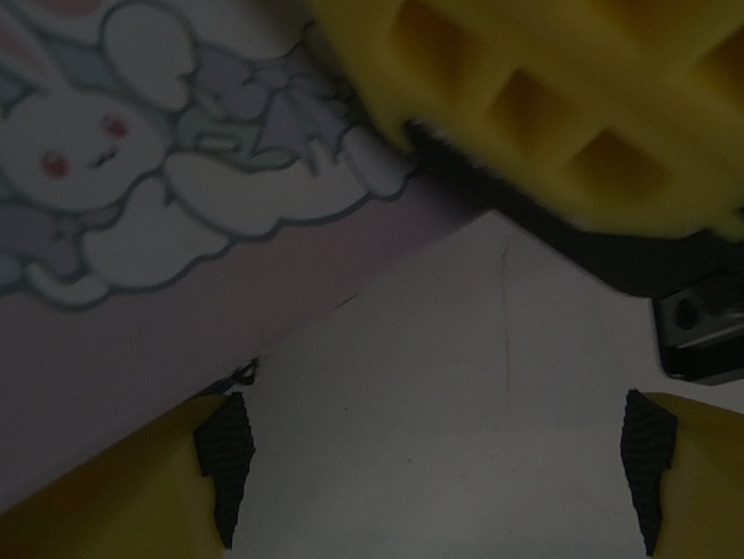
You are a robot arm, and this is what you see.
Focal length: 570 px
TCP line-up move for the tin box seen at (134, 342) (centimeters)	left 2.4; up 4.3
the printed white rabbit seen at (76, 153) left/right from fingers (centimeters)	left 3.0
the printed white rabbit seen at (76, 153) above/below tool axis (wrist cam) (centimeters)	up 5.6
